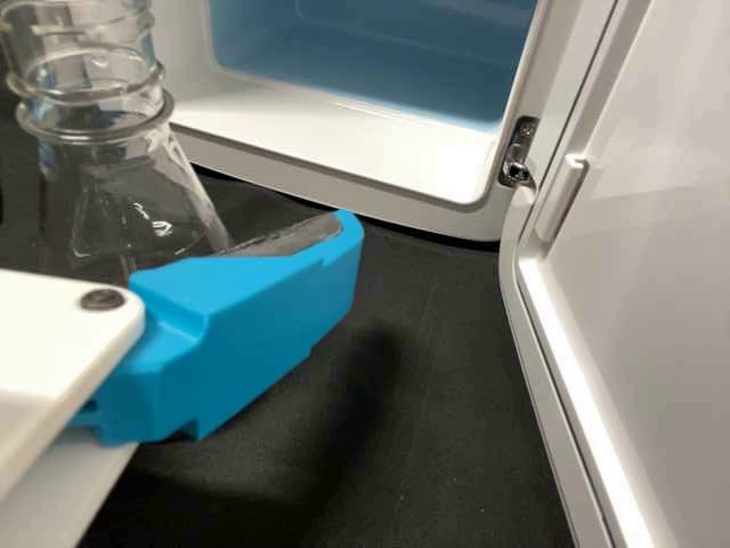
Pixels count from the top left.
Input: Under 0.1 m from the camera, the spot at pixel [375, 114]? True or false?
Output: False
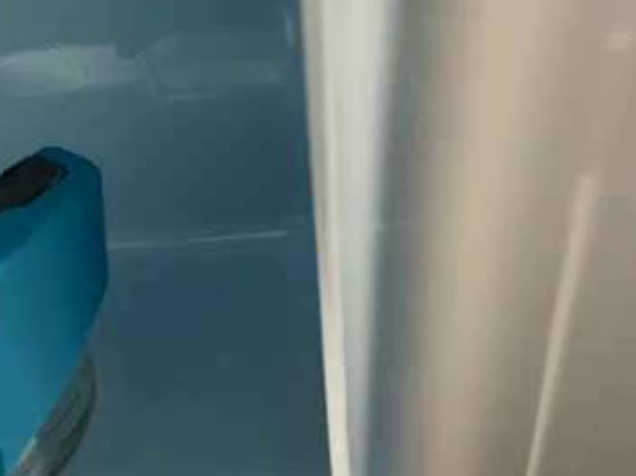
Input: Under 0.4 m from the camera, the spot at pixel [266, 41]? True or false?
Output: True
